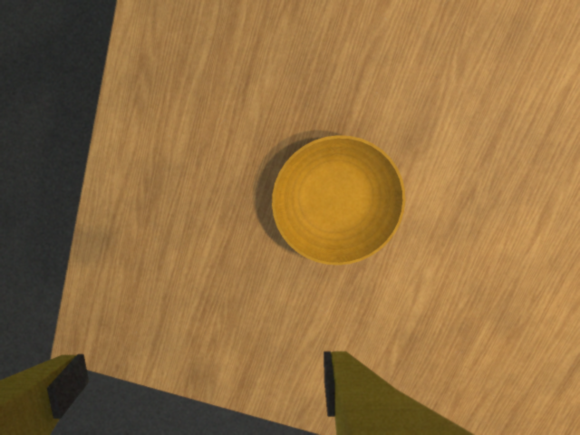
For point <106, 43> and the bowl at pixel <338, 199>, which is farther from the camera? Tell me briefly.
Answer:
It would be point <106, 43>.
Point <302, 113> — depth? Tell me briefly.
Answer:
It's roughly 42.8 cm from the lens.
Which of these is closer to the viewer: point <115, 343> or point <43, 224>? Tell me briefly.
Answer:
It's point <115, 343>.
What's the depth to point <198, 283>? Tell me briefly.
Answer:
Depth: 48.3 cm.
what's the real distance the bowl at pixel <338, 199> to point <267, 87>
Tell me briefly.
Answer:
I get 14.5 cm.
